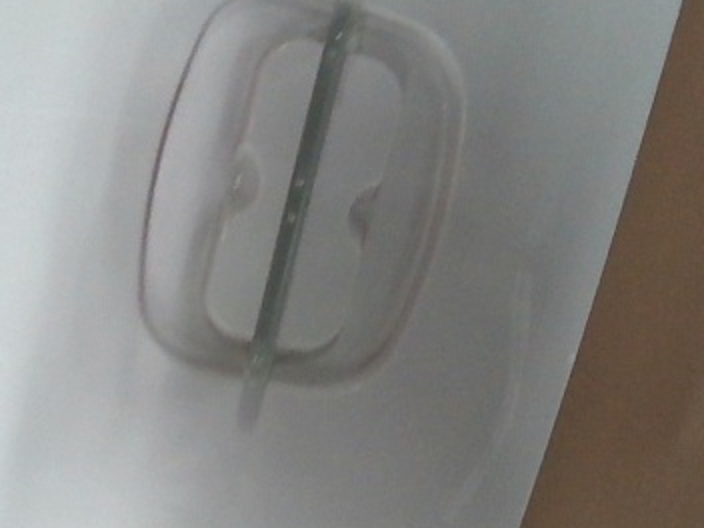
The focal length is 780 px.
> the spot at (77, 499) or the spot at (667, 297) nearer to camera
The spot at (77, 499).
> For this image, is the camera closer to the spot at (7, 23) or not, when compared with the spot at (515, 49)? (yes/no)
Yes.
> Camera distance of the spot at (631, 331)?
48.0 centimetres.
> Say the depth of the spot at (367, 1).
26.1 centimetres.
